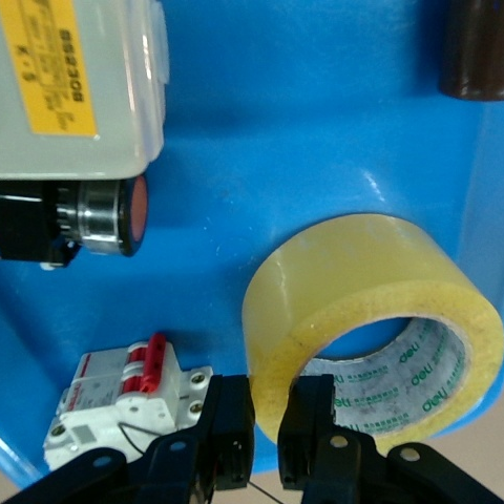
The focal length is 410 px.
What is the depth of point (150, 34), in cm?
10.3
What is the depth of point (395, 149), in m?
0.17
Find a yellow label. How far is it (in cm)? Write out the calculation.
Location: (41, 26)
Endpoints: (16, 74), (83, 60)
Size in pixels = sqrt((83 - 16)^2 + (74 - 60)^2) = 68 px
True size: about 1.4 cm
Depth = focal length * true size / size in pixels = 410 * 1.4 / 68 = 8.4 cm
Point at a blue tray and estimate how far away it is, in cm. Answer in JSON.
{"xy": [309, 116], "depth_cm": 15.2}
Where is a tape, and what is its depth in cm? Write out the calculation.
Location: (351, 272)
Endpoints: (247, 349), (498, 315)
Size in pixels = sqrt((498 - 247)^2 + (349 - 315)^2) = 253 px
True size: about 9.4 cm
Depth = focal length * true size / size in pixels = 410 * 9.4 / 253 = 15.2 cm
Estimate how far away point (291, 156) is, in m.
0.16
